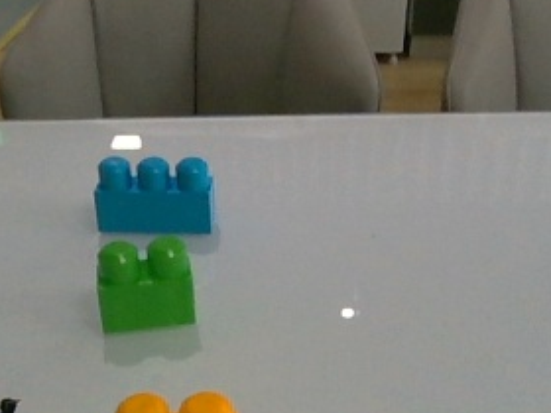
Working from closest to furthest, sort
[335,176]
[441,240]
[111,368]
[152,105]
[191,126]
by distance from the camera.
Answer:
[111,368], [441,240], [335,176], [191,126], [152,105]

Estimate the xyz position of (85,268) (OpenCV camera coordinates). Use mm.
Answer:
(-148, 48, 603)

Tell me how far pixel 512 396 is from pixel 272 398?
14.6cm

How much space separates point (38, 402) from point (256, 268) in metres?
0.200

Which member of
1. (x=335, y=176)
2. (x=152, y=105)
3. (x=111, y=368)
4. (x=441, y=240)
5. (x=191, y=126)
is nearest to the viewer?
(x=111, y=368)

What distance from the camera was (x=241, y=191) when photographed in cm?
72.2

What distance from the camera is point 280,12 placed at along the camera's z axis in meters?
1.029

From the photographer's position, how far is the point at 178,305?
1.726 ft

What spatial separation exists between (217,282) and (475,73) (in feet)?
1.760

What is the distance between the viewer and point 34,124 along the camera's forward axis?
865 millimetres

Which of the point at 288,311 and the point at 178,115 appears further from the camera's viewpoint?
the point at 178,115

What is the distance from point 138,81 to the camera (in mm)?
1056

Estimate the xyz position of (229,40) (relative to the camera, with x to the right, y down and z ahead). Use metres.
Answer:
(-0.062, -0.218, 1.042)

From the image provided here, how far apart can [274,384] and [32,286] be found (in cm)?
21.2

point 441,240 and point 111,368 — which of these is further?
point 441,240

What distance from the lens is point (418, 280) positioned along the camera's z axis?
593mm

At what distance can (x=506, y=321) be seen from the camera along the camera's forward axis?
547mm

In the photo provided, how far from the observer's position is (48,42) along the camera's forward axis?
3.272 feet

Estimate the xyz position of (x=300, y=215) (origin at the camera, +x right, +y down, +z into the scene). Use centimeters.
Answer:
(2.1, 0.8, 68.4)

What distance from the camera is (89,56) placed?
102.8 cm

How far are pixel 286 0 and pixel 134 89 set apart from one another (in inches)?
9.15

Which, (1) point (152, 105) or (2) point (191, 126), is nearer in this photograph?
(2) point (191, 126)

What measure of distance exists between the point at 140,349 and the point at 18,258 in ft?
0.528
